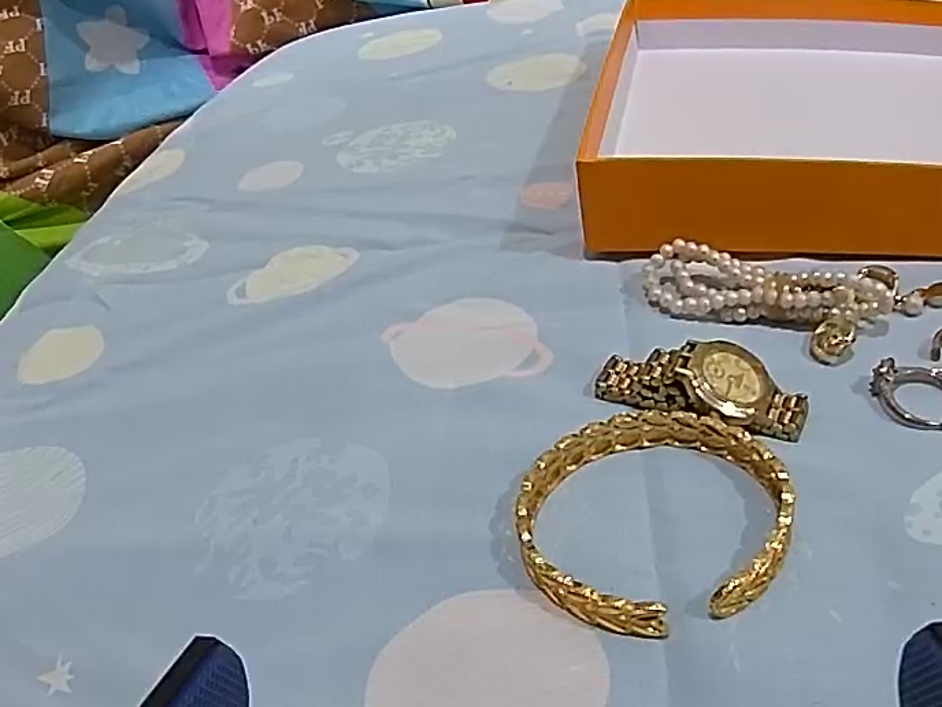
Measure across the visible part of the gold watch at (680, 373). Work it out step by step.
Actual span ≈ 5.2 cm
Edge pixels: (611, 358), (809, 402)
Apparent span = √((809 - 611)² + (402 - 358)²) = 203 px
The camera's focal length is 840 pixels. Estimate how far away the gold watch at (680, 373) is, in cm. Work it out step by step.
Distance from the camera = focal length · actual span / apparent span = 840 · 5.2 / 203 = 21.5 cm
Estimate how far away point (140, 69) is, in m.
0.59
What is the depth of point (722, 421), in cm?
19.3
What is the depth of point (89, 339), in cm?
26.3
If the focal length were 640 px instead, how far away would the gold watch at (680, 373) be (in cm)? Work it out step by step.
Distance from the camera = focal length · actual span / apparent span = 640 · 5.2 / 203 = 16.4 cm
